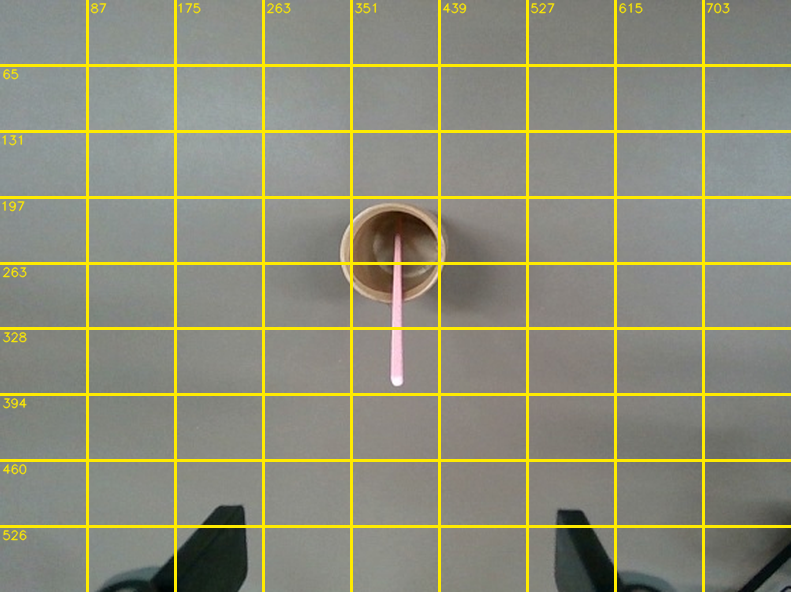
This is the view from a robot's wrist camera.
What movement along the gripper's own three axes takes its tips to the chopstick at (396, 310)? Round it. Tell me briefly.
1 inch to the left, 2 inches up and 10 inches forward.

